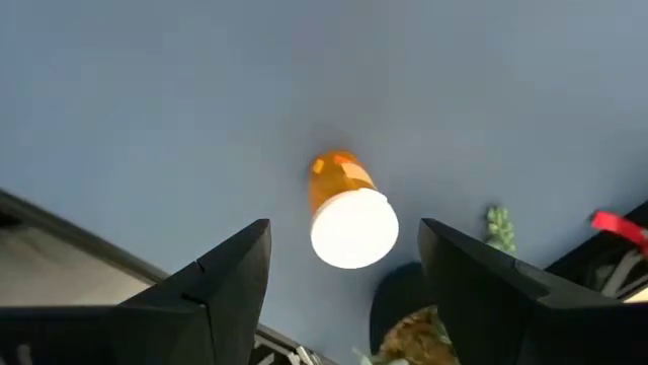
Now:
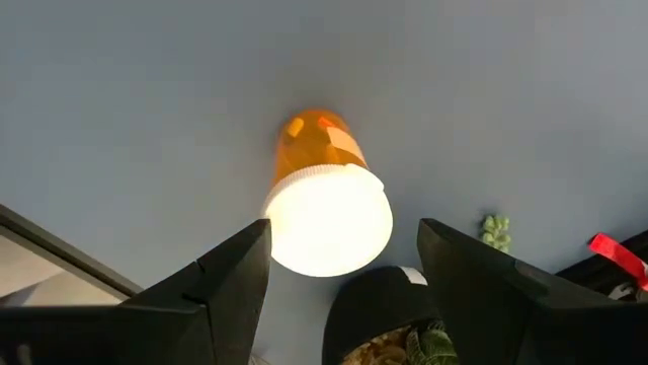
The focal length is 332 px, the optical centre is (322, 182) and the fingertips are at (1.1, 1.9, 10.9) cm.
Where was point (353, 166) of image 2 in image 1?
[365, 190]
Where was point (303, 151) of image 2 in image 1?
[327, 183]
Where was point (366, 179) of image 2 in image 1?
[374, 198]
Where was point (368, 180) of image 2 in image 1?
[376, 199]
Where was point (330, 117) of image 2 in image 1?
[343, 154]
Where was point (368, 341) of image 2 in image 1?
[400, 321]
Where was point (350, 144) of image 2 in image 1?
[360, 173]
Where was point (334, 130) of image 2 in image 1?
[347, 164]
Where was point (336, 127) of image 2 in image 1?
[348, 161]
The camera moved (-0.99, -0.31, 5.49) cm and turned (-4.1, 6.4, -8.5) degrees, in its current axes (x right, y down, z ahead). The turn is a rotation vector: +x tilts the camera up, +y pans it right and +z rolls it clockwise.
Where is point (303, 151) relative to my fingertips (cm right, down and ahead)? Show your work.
Same point in image 1: (327, 183)
Lens distortion: small
Without the rotation = (327, 183) rotated by (4.1, -6.4, 8.5) degrees = (291, 157)
Parallax in x = 291 − 303 = -12 px
Pixels from centre = 291 − 322 = -31 px
Depth = (focal length × move right − pixels from centre × move ahead) / parallax = (332 × (-0.99) − (-31) × 5.49) / (-12) = (-328.68 − (-170.19)) / (-12) = -158.49 / (-12) = 13.2 cm
Right of the camera = (x − centre x) × depth / focal length = (303 − 322) × 13.2 / 332 = -0.8 cm
Down from the camera = (y − centre y) × depth / focal length = (151 − 182) × 13.2 / 332 = -1.2 cm
Offset = (right, down, depth) − fingertips = (-0.8, -1.2, 13.2) − (1.1, 1.9, 10.9) = (-1.9, -3.1, 2.3) cm
Between the fingers? no
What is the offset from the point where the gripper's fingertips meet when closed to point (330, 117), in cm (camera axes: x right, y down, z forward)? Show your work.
Same point in image 1: (343, 154)
Lens distortion: small
Without the rotation = (343, 154) rotated by (4.1, -6.4, 8.5) degrees = (312, 131)
Parallax in x = 312 − 330 = -18 px
Pixels from centre = 312 − 322 = -10 px
Depth = (focal length × move right − pixels from centre × move ahead) / parallax = (332 × (-0.99) − (-10) × 5.49) / (-18) = (-328.68 − (-54.9)) / (-18) = -273.78 / (-18) = 15.2 cm
Right of the camera = (x − centre x) × depth / focal length = (330 − 322) × 15.2 / 332 = 0.4 cm
Down from the camera = (y − centre y) × depth / focal length = (117 − 182) × 15.2 / 332 = -3.0 cm
Offset = (right, down, depth) − fingertips = (0.4, -3.0, 15.2) − (1.1, 1.9, 10.9) = (-0.7, -4.9, 4.3) cm
Between the fingers? no
